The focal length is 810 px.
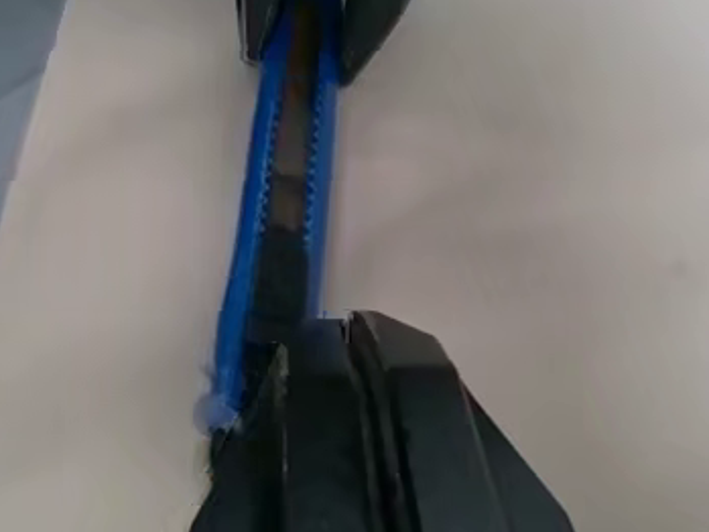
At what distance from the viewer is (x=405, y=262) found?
13.6 cm

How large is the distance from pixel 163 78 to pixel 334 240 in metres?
0.04

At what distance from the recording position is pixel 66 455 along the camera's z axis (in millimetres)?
107

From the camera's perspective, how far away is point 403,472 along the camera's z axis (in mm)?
64

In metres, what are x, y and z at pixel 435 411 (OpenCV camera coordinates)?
(0.007, 0.013, 0.070)

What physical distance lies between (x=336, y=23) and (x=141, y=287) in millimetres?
63

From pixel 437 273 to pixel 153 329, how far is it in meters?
0.05

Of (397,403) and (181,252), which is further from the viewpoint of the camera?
(181,252)

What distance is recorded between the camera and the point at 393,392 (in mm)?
71

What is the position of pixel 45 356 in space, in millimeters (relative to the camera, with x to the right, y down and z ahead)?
(-44, 13, 113)

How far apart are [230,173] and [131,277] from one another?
0.085 ft

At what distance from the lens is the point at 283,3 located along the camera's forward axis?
14.7cm

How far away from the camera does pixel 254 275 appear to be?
0.388 feet

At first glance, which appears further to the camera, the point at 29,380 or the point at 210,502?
the point at 29,380

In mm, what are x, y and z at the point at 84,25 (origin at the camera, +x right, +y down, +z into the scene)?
(-49, -44, 145)

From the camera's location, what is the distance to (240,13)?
14.4 centimetres

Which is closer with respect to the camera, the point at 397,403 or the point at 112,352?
the point at 397,403

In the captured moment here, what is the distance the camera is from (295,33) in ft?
0.48

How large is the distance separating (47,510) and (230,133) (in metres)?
0.07

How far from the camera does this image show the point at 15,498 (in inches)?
4.06
